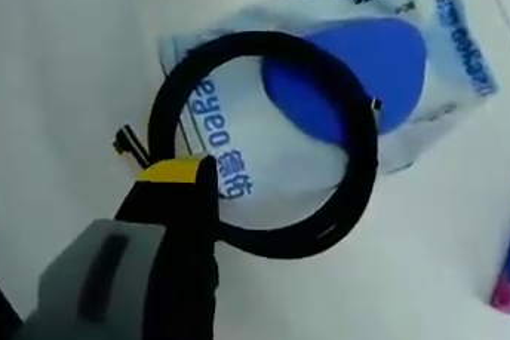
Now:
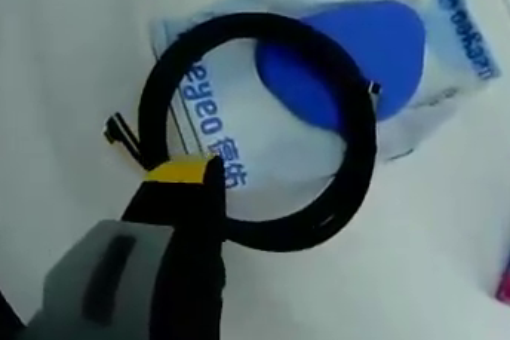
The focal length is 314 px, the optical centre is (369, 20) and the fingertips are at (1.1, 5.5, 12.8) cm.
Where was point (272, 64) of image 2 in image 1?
[277, 80]
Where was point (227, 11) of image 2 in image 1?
[235, 29]
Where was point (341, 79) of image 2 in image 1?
[345, 96]
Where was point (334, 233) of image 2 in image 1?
[335, 243]
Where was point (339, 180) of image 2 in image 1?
[341, 192]
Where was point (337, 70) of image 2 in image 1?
[341, 87]
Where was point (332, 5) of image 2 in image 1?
[336, 22]
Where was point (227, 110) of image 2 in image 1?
[234, 124]
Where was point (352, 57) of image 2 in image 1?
[355, 74]
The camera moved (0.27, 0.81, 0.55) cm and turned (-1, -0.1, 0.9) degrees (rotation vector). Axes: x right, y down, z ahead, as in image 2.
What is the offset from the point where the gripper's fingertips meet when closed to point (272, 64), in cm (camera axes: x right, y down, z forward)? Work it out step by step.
In image 1: (277, 80)
Lens distortion: too large to triangulate
Depth ≈ 17.1 cm
Right of the camera ≈ -5.5 cm
Down from the camera ≈ 2.5 cm
From the fingertips = (right, down, depth) - fingertips = (-5.5, 2.5, 17.1) - (1.1, 5.5, 12.8) = (-6.6, -3.0, 4.3) cm
Between the fingers? no
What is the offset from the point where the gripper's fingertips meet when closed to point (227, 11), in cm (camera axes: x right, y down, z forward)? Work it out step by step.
In image 1: (235, 29)
Lens distortion: too large to triangulate
Depth ≈ 16.6 cm
Right of the camera ≈ -8.1 cm
Down from the camera ≈ -0.5 cm
From the fingertips = (right, down, depth) - fingertips = (-8.1, -0.5, 16.6) - (1.1, 5.5, 12.8) = (-9.2, -6.0, 3.8) cm
Between the fingers? no
